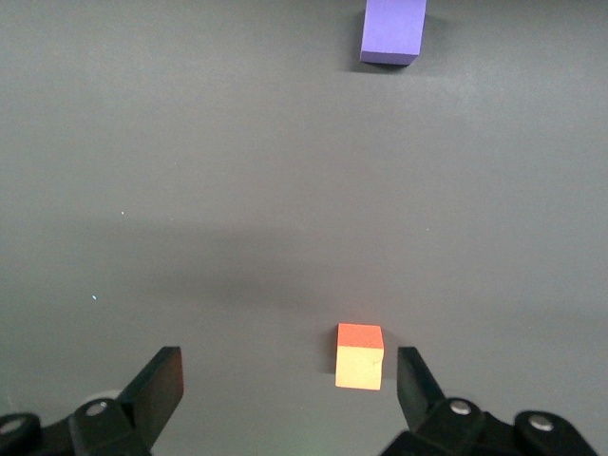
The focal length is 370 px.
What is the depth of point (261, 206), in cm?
50.2
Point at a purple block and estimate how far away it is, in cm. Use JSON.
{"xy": [391, 31], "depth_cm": 38.0}
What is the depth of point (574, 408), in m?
0.525
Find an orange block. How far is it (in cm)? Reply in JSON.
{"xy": [360, 356], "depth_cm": 46.8}
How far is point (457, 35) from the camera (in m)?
0.427
